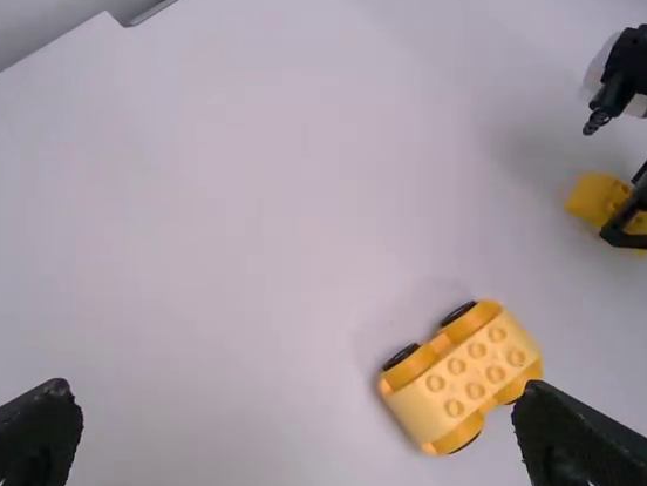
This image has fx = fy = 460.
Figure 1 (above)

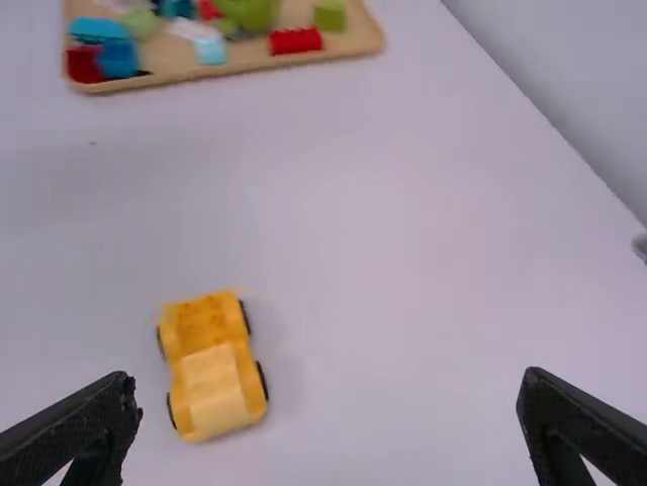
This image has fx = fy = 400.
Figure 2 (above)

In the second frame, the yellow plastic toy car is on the left.
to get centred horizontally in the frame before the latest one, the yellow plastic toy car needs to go left.
